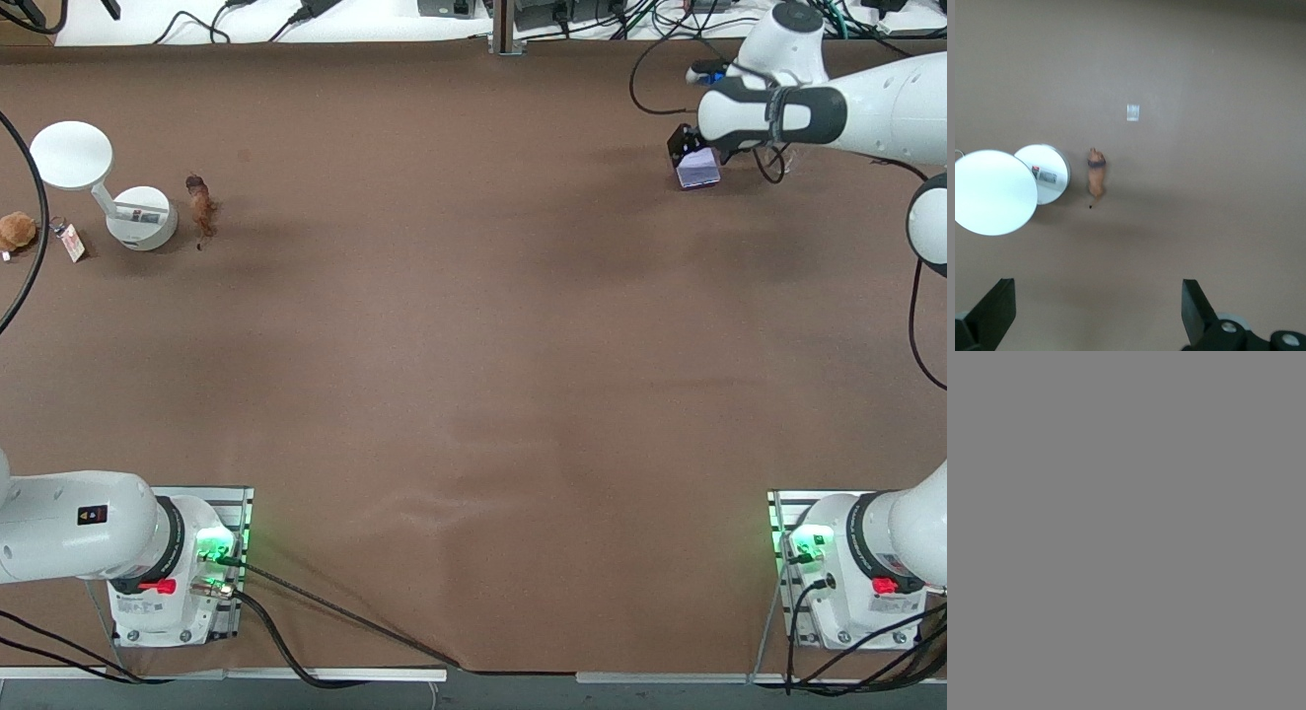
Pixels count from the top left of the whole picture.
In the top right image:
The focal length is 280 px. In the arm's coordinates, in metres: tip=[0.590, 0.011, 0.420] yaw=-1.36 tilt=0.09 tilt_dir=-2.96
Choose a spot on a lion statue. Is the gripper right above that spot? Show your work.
Lion statue: at (1096, 172)
Spot straight below the gripper: (1113, 172)
Error right in the picture ≈ -0.030 m
Error up in the picture ≈ 0.008 m
Picture right, in the arm's axes = (cos(yaw), sin(yaw)) = (cos(-1.36), sin(-1.36)) = (0.209, -0.978)
Picture up, in the arm's axes = (-sin(yaw), cos(yaw)) = (0.978, 0.209)
Move = error right × picture right + error up × picture up = -0.030 × (0.209, -0.978) + 0.008 × (0.978, 0.209) = (0.002, 0.031) m
Target = tip + move = (0.590, 0.011) + (0.002, 0.031) = (0.592, 0.042) m
Distance to move = √(0.002² + 0.031²) = 0.031 m
Lined up (within 0.02 m)? 0.031 ≥ 0.02, so no
